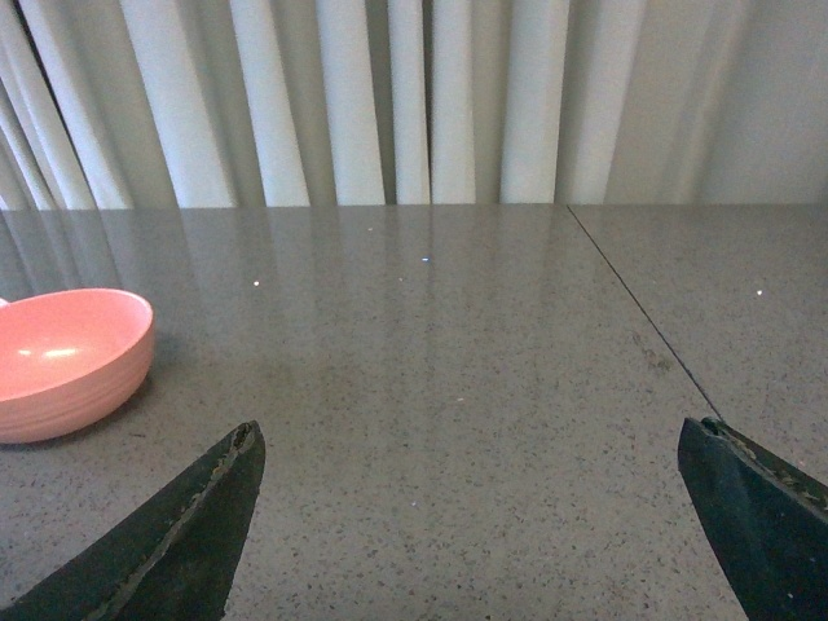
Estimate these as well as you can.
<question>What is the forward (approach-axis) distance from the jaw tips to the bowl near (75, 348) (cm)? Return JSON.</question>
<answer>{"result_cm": 24.8}</answer>
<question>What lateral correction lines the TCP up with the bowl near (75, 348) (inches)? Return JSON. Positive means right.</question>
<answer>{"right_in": -10.5}</answer>
